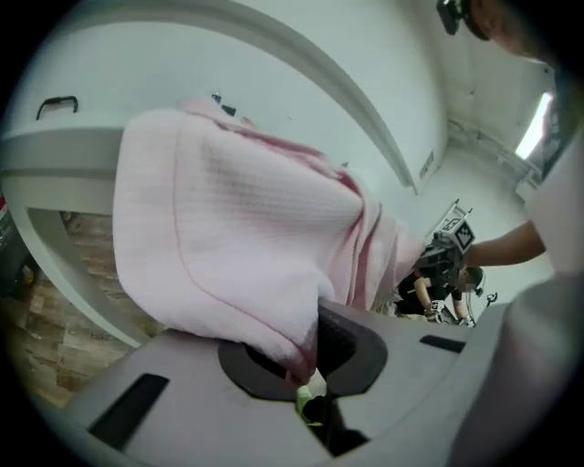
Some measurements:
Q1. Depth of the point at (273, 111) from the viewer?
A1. About 75 centimeters.

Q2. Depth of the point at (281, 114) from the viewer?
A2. About 78 centimeters.

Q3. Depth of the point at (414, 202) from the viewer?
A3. About 254 centimeters.

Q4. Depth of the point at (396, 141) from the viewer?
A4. About 115 centimeters.

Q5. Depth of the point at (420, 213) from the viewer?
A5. About 243 centimeters.

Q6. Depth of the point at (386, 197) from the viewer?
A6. About 210 centimeters.

